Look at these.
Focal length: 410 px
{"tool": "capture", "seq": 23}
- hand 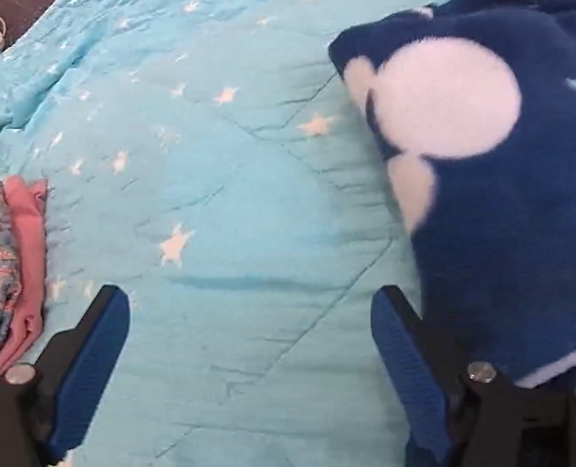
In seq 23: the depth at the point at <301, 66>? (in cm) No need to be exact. 25 centimeters
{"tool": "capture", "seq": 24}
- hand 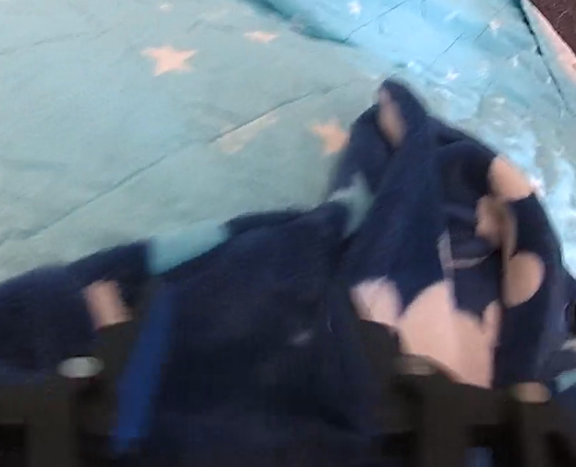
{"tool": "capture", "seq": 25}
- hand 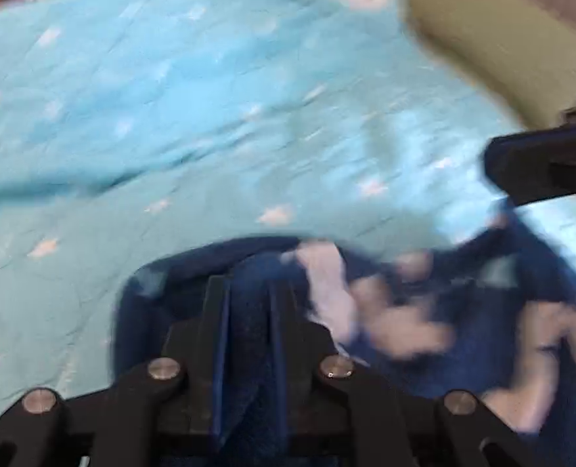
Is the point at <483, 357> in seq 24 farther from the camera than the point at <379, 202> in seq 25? No
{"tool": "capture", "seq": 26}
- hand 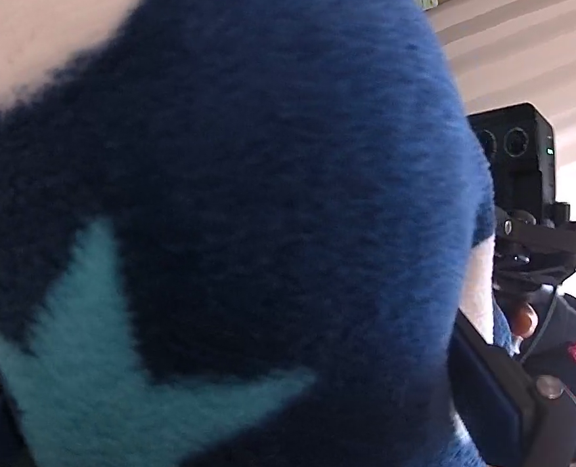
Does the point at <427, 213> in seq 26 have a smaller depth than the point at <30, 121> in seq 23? Yes
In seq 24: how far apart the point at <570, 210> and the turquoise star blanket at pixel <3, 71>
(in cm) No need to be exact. 48 centimeters
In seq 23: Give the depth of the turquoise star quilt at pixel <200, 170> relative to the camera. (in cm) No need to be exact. 24 centimeters
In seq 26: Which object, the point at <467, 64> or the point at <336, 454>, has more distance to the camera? The point at <467, 64>
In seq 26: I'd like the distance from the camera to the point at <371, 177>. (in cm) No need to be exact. 7 centimeters
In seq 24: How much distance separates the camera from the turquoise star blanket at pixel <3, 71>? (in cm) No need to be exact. 14 centimeters
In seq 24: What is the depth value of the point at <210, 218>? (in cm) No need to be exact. 16 centimeters
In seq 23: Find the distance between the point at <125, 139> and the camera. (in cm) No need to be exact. 34 centimeters
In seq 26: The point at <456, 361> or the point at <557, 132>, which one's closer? The point at <456, 361>
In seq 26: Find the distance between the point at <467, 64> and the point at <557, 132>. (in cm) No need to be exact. 32 centimeters
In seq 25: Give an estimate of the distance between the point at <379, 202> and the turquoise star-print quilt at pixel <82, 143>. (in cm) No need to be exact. 30 centimeters
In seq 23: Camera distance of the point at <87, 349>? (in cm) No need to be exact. 8 centimeters
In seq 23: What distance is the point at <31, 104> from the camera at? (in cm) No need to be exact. 62 centimeters
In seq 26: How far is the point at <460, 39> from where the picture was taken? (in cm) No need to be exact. 95 centimeters
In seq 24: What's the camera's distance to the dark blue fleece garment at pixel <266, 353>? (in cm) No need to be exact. 12 centimeters
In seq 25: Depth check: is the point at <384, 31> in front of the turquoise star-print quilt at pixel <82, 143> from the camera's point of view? No
